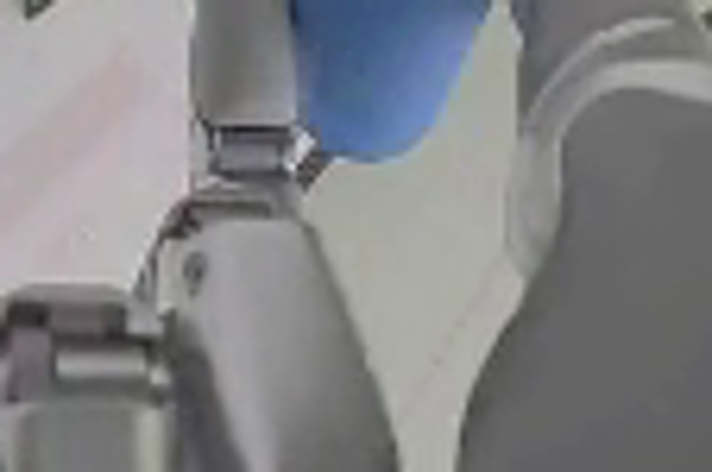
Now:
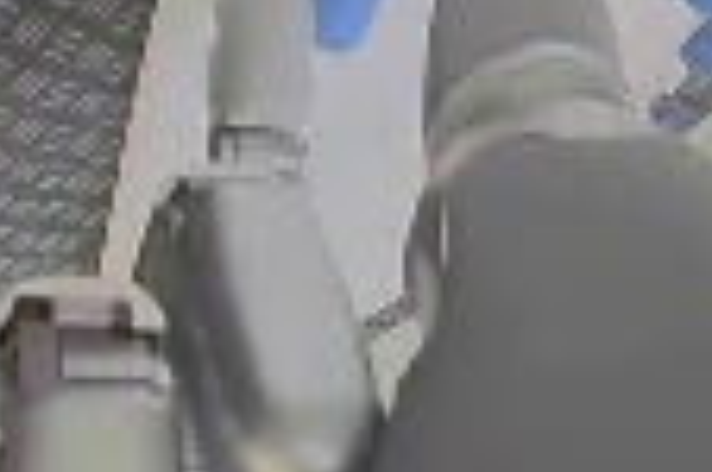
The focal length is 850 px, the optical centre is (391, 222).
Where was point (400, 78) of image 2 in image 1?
out of view
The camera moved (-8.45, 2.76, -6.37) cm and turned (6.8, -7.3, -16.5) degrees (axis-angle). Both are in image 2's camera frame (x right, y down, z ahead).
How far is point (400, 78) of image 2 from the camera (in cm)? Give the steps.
Match in image 1: out of view, so can't triangulate
Depth by eye ≈ 21.1 cm
